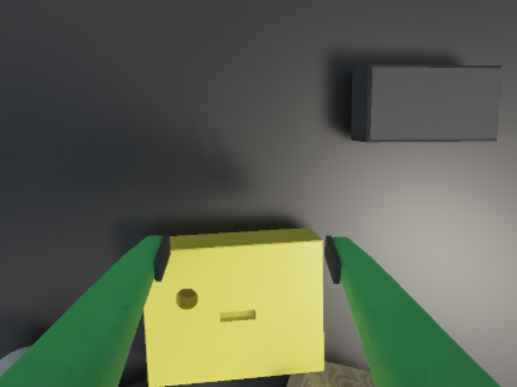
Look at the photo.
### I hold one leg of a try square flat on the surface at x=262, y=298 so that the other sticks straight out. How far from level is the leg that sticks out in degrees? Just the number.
90

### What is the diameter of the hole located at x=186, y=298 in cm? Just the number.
1.0

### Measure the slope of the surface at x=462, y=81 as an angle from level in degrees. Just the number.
0

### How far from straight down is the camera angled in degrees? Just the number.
13

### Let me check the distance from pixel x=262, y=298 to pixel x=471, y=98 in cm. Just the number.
12.9

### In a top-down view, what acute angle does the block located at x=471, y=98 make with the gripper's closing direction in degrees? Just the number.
0

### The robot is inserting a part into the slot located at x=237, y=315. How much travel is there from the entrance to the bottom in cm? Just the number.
0.4

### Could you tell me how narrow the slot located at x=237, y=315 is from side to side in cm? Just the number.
0.5

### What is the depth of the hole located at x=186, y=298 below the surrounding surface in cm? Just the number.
1.2

